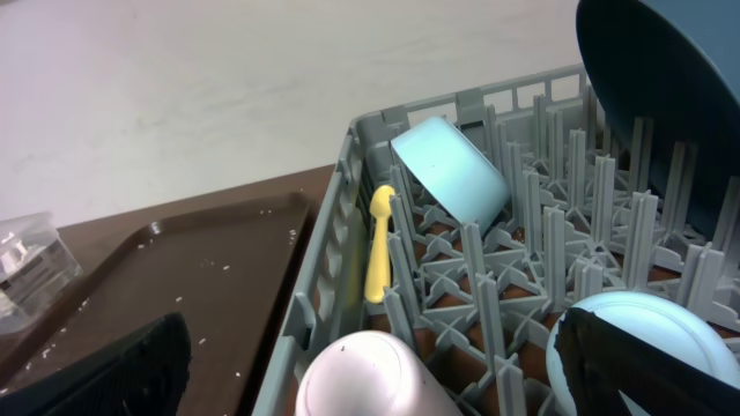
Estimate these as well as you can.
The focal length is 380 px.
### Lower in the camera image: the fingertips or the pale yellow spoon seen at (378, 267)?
the fingertips

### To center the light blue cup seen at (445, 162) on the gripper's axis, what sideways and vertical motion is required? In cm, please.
6.2 cm to the right and 2.2 cm down

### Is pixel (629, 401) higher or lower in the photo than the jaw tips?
lower

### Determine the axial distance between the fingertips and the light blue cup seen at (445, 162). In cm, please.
21.8 cm

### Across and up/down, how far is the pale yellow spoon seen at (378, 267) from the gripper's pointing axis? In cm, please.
1.0 cm to the right and 11.8 cm down

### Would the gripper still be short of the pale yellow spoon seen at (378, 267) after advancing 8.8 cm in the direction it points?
yes

